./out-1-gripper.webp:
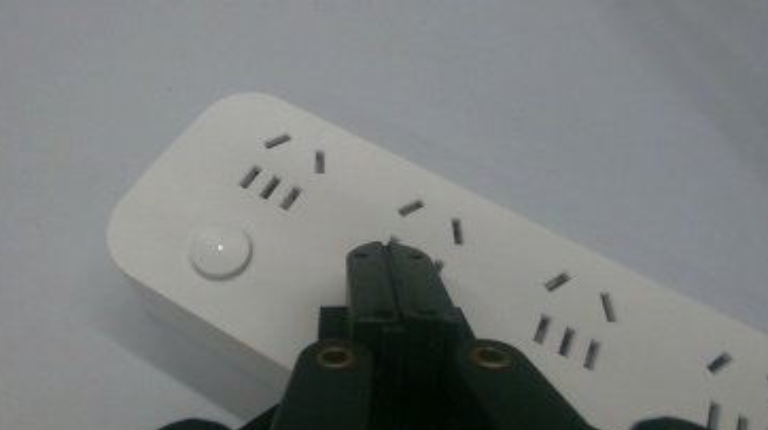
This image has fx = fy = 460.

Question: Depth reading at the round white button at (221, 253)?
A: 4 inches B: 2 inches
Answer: A

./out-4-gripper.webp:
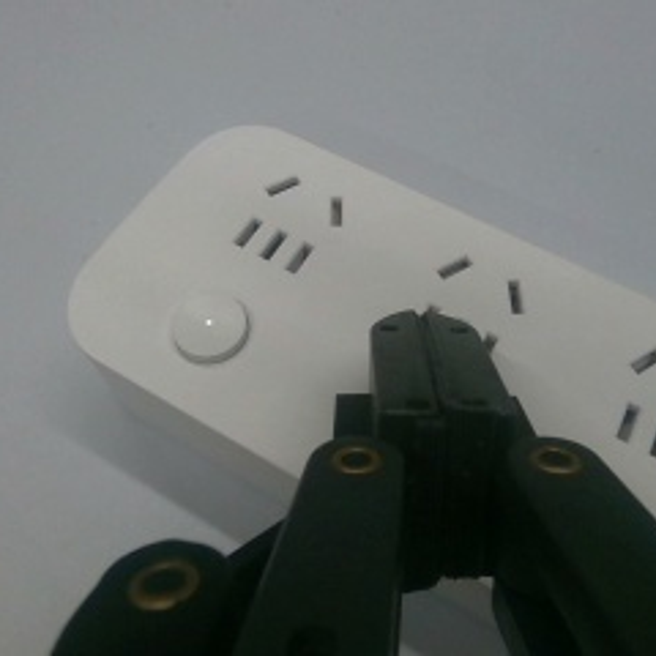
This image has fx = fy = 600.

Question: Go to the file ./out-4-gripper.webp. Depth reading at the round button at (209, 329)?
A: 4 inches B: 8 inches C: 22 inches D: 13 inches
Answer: A

